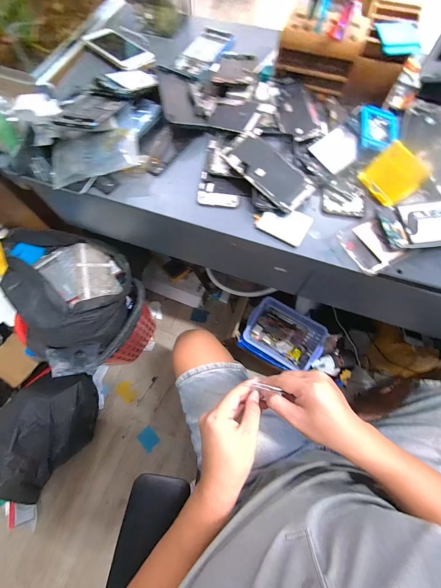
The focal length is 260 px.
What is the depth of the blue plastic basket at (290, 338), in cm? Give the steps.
Edges: (249, 315), (320, 357)
Real size ≈ 26.7 cm
Apparent size = sqrt((320 - 249)^2 + (357 - 315)^2) = 82 px
Depth = focal length * real size / apparent size = 260 * 26.7 / 82 = 84.7 cm
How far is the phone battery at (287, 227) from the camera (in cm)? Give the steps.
Edges: (261, 214), (305, 236)
Real size ≈ 7.8 cm
Apparent size = sqrt((305 - 261)^2 + (236 - 214)^2) = 49 px
Depth = focal length * real size / apparent size = 260 * 7.8 / 49 = 41.4 cm
